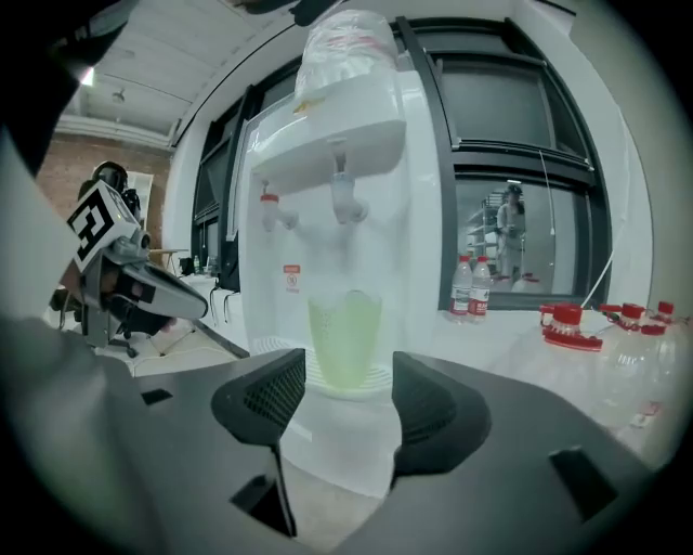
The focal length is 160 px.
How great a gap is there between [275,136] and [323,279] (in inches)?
9.51

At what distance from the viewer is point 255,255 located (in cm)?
25.2

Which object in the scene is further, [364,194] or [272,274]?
[272,274]

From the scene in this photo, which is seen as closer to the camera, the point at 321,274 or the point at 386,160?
the point at 386,160

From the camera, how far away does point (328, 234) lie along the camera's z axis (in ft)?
0.726

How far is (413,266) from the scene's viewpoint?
0.492 feet

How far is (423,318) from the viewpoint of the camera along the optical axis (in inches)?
5.79

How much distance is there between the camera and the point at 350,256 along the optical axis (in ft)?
0.695

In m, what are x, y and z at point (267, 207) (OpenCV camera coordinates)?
(-0.102, -0.083, 0.189)

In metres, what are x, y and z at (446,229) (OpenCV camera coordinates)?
(0.399, -0.176, 0.596)

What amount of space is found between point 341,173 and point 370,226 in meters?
0.074

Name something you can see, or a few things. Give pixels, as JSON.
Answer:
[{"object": "pale green translucent plastic cup", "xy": [343, 341]}]

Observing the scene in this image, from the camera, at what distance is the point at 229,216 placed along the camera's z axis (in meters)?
1.310

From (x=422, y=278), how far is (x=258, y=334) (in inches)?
10.99

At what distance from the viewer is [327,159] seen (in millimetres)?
202

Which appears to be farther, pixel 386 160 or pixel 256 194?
pixel 256 194

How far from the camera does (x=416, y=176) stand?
143 mm

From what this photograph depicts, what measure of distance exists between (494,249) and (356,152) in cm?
99.0
